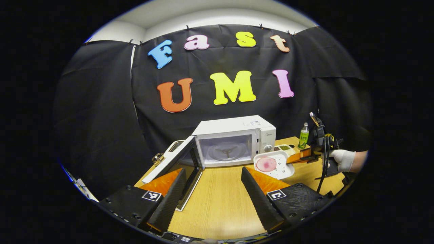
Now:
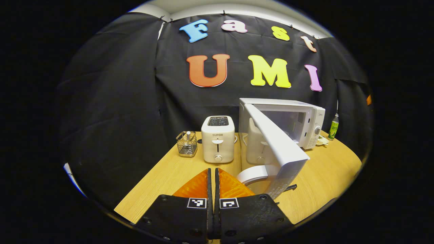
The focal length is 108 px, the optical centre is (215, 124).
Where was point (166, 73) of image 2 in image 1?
[143, 102]
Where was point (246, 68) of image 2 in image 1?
[209, 88]
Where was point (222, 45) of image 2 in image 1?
[186, 68]
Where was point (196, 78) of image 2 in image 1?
[167, 105]
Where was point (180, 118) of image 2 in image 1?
[160, 140]
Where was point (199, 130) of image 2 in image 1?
hidden
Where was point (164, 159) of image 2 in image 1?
[147, 173]
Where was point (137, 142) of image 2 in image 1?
[130, 160]
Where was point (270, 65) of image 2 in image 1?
[233, 81]
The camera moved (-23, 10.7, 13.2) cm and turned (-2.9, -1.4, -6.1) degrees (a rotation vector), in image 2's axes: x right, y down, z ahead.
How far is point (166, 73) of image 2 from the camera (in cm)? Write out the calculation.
Match in image 1: (143, 102)
Lens distortion: too large to triangulate
Depth ~ 67.0 cm
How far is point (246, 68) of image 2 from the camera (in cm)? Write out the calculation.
Match in image 1: (209, 88)
Lens distortion: too large to triangulate
Depth ~ 69.3 cm
